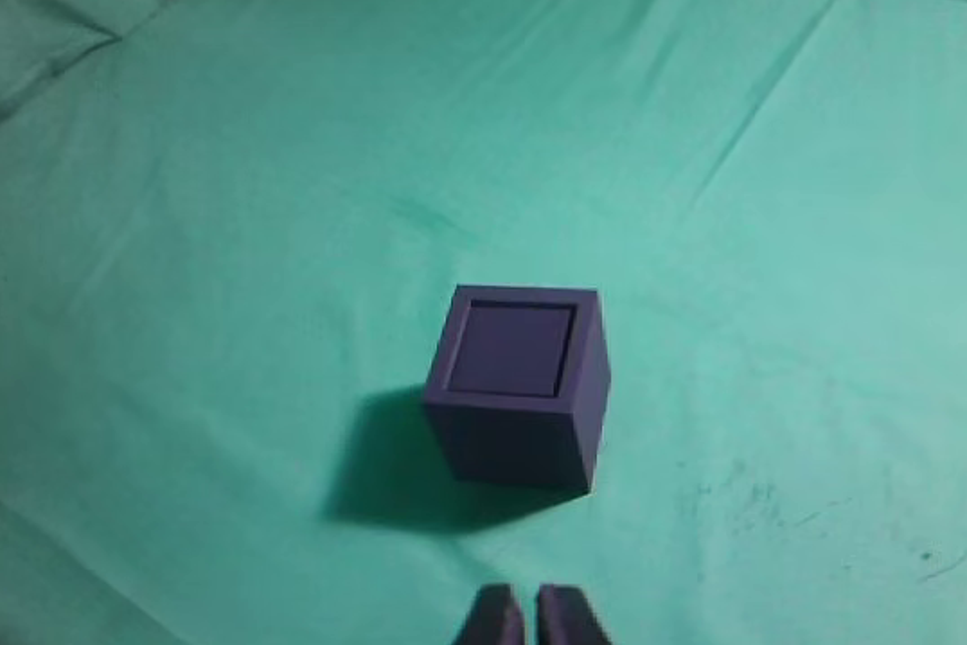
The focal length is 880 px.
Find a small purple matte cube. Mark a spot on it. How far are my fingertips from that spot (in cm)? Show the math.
Where the fingertips would meet: at (520, 578), depth ≈ 12.1 cm
Small purple matte cube: at (514, 397), depth ≈ 43.0 cm
Ahead = object depth - fingertip depth = 43.0 - 12.1 = 30.9 cm
Right of the fingertips ≈ -0.6 cm
Down from the fingertips ≈ -2.3 cm
Straight-line distance = √(ahead² + right² + down²) = √(30.9² + (-0.6)² + (-2.3)²) = 31.0 cm
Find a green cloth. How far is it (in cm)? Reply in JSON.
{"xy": [825, 202], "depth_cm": 57.7}
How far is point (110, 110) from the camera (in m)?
0.792
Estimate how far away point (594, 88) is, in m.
0.689
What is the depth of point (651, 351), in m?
0.527
